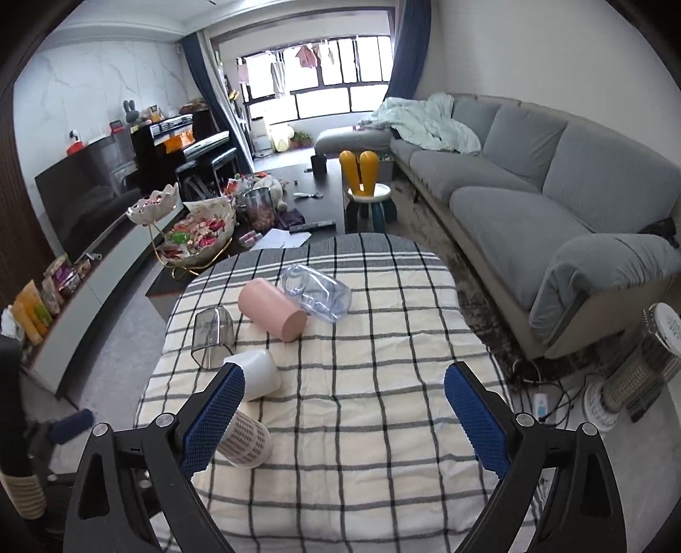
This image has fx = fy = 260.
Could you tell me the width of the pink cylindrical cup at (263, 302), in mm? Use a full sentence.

The pink cylindrical cup at (263, 302) has a width of 65 mm.

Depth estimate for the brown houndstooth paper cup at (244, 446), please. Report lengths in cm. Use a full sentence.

Along the camera's viewing axis, the brown houndstooth paper cup at (244, 446) is 24.3 cm out.

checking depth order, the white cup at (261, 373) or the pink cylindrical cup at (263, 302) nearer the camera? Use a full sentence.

Of the white cup at (261, 373) and the pink cylindrical cup at (263, 302), the lower depth value goes to the white cup.

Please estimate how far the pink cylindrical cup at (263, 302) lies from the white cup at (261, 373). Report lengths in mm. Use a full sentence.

The distance separating the pink cylindrical cup at (263, 302) and the white cup at (261, 373) is roughly 124 mm.

